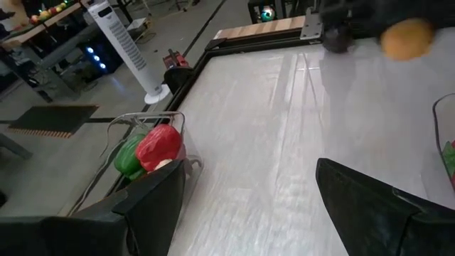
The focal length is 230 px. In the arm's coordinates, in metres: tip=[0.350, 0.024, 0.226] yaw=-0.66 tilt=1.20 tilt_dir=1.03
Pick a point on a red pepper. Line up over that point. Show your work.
Red pepper: pixel (158, 148)
Spot straight below the gripper: below the picture
Offset right in the picture ≈ -0.169 m
Offset up in the picture ≈ 0.182 m
Picture right, in the arm's axes = (cos(yaw), sin(yaw)) = (cos(-0.66), sin(-0.66)) = (0.790, -0.613)
Picture up, in the arm's axes = (-sin(yaw), cos(yaw)) = (0.613, 0.790)
Move = offset right × picture right + offset up × picture up = -0.169 × (0.790, -0.613) + 0.182 × (0.613, 0.790) = (-0.022, 0.247) m
Target = tip + move = (0.350, 0.024) + (-0.022, 0.247) = (0.328, 0.271) m
Distance to move = √((-0.022)² + 0.247²) = 0.248 m
Lined up before moving (within 0.02 m)? 0.248 ≥ 0.02, so no
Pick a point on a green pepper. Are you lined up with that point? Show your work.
Green pepper: pixel (126, 163)
Spot straight below the gripper: below the picture
Offset right in the picture ≈ -0.244 m
Offset up in the picture ≈ 0.185 m
Picture right, in the arm's axes = (cos(yaw), sin(yaw)) = (cos(-0.66), sin(-0.66)) = (0.790, -0.613)
Picture up, in the arm's axes = (-sin(yaw), cos(yaw)) = (0.613, 0.790)
Move = offset right × picture right + offset up × picture up = -0.244 × (0.790, -0.613) + 0.185 × (0.613, 0.790) = (-0.079, 0.296) m
Target = tip + move = (0.350, 0.024) + (-0.079, 0.296) = (0.271, 0.320) m
Distance to move = √((-0.079)² + 0.296²) = 0.306 m
Lined up (within 0.02 m)? 0.306 ≥ 0.02, so no
